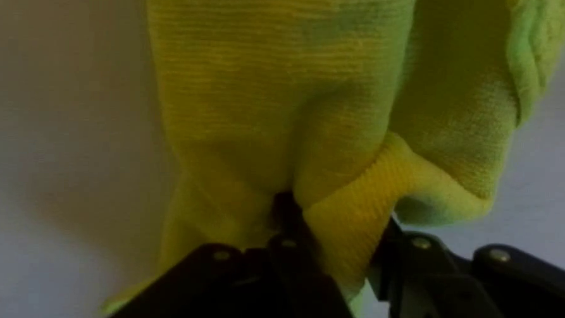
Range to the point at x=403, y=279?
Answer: about 122 millimeters
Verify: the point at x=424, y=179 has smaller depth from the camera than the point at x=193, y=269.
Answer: no
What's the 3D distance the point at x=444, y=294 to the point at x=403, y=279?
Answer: about 22 millimeters
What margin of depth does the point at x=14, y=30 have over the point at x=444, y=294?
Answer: about 41 millimeters
